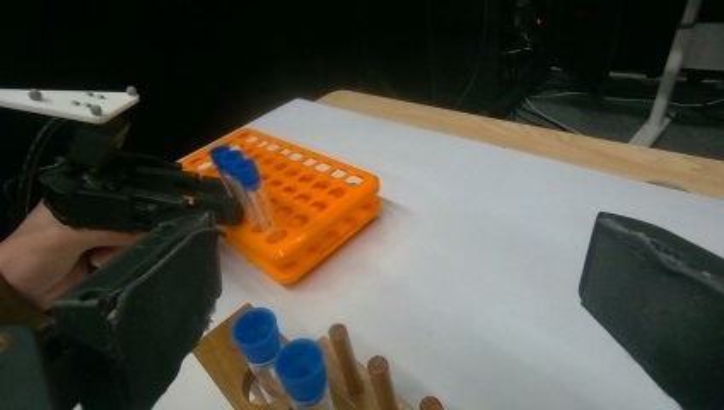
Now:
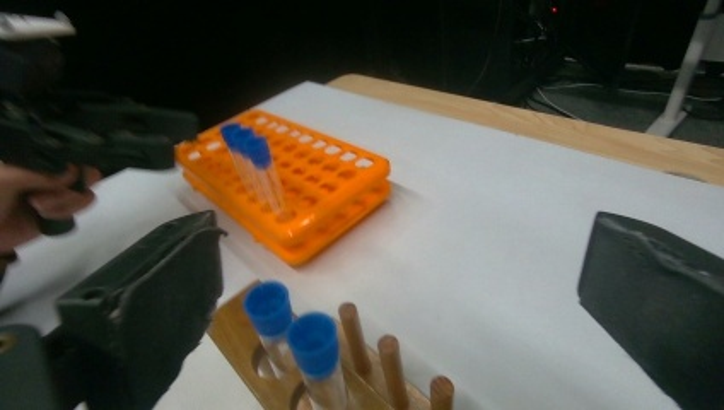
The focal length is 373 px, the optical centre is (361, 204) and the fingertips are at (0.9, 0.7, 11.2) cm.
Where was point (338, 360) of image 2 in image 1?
[326, 386]
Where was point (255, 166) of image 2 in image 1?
[244, 186]
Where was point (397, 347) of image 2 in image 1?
[387, 368]
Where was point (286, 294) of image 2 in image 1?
[274, 320]
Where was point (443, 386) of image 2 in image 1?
[432, 407]
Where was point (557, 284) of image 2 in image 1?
[550, 296]
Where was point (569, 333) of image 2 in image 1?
[563, 345]
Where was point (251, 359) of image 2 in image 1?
[242, 385]
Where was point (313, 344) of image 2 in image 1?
[301, 371]
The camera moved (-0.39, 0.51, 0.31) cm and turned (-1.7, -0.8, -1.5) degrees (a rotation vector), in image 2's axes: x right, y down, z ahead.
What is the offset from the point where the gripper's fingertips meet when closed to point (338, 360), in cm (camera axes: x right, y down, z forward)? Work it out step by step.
In image 1: (326, 386)
Lens distortion: small
Without the rotation = (326, 386) rotated by (1.7, 0.8, 1.5) degrees = (327, 371)
Disparity in x = 327 - 338 = -11 px
Pixels from centre = 327 - 361 = -34 px
Depth = (focal length * move right - pixels from centre * move ahead) / disparity = (373 * (-0.39) - (-34) * 0.31) / (-11) = (-145.47 - (-10.54)) / (-11) = -134.93 / (-11) = 12.3 cm
Right of the camera = (x - centre x) * depth / focal length = (338 - 361) * 12.3 / 373 = -0.8 cm
Down from the camera = (y - centre y) * depth / focal length = (360 - 204) * 12.3 / 373 = 5.1 cm
From the fingertips = (right, down, depth) - fingertips = (-0.8, 5.1, 12.3) - (0.9, 0.7, 11.2) = (-1.7, 4.4, 1.1) cm
Would the fingertips close on that exact spot? no
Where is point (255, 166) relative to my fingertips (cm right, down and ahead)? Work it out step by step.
In image 1: (244, 186)
Lens distortion: small
Without the rotation = (244, 186) rotated by (1.7, 0.8, 1.5) degrees = (250, 172)
Disparity in y = 172 - 166 = 6 px, too small to triangulate
Estimated depth: about 25.8 cm
Right of the camera = (x - centre x) * depth / focal length = (255 - 361) * 25.8 / 373 = -7.3 cm
Down from the camera = (y - centre y) * depth / focal length = (166 - 204) * 25.8 / 373 = -2.6 cm
From the fingertips = (right, down, depth) - fingertips = (-7.3, -2.6, 25.8) - (0.9, 0.7, 11.2) = (-8.2, -3.3, 14.6) cm
Would the fingertips close on that exact spot? no
